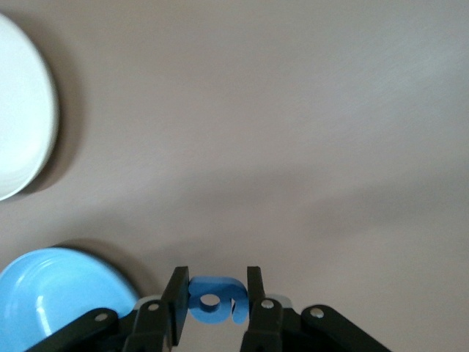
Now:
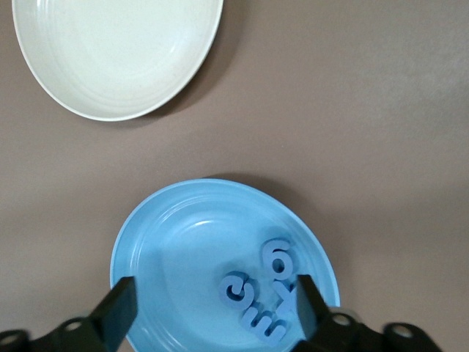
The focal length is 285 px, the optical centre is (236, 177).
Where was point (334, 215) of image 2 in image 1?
[139, 280]
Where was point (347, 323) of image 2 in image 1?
on the gripper
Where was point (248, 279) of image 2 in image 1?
hidden
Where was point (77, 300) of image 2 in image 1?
out of view
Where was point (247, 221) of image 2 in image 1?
[78, 285]
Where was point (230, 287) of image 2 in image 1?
hidden
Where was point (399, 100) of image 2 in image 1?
[172, 200]
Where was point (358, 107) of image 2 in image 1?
[146, 204]
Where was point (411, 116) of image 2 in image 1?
[180, 212]
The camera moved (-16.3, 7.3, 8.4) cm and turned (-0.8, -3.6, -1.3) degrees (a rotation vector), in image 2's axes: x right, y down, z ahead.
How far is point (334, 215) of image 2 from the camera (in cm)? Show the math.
Same point in image 1: (139, 280)
Lens distortion: small
Without the rotation = (139, 280) rotated by (0.8, 3.6, 1.3) degrees = (157, 272)
Shift in x = 157 - 334 = -177 px
Pixels from centre = 157 - 236 = -79 px
Depth = (focal length * move right - pixels from centre * move ahead) / shift = (285 * (-16.3) - (-79) * 8.4) / (-177) = (-4645.5 - (-663.6)) / (-177) = -3981.9 / (-177) = 22.5 cm
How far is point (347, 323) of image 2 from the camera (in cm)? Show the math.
Same point in image 1: it moves with the camera, so can't triangulate
Estimated depth: about 10.3 cm
